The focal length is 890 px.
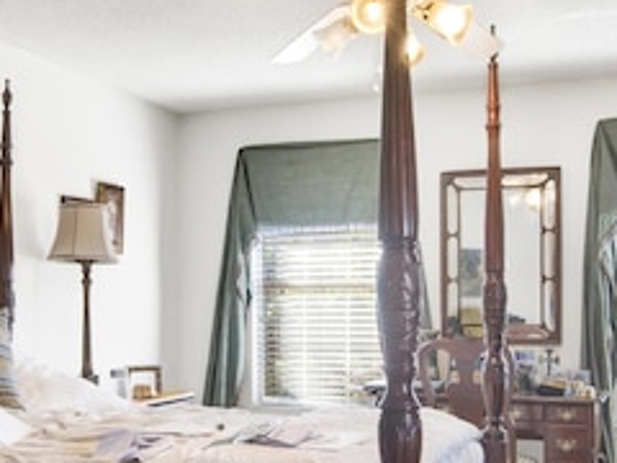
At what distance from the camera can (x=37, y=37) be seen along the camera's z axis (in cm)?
445

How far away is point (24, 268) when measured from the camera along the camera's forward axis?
15.0 feet

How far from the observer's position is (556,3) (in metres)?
4.08

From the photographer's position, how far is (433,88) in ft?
18.4

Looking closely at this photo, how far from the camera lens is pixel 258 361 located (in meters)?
5.99

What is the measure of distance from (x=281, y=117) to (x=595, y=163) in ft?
6.61

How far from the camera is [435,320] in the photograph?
5.57 metres

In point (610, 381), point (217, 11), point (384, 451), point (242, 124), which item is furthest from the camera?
point (242, 124)

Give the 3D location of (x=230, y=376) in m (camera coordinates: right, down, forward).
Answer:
(-0.53, 0.98, 5.86)

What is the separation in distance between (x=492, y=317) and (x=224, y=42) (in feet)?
6.61

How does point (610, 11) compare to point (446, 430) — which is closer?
point (446, 430)

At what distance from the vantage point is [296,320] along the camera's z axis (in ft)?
19.5

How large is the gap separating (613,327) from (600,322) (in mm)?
97

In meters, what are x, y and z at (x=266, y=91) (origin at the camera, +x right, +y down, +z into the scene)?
(-0.27, -0.85, 5.61)

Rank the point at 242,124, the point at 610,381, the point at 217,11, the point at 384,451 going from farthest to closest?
the point at 242,124
the point at 610,381
the point at 217,11
the point at 384,451

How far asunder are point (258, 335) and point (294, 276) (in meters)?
0.47

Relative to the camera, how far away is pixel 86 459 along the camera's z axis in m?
2.35

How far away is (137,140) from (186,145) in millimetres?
557

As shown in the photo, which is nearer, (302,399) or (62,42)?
(62,42)

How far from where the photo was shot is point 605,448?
5.13m

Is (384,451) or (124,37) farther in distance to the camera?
(124,37)

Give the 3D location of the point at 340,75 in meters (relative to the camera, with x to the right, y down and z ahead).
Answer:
(0.18, -0.88, 5.25)

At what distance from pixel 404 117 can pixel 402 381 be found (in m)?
0.58
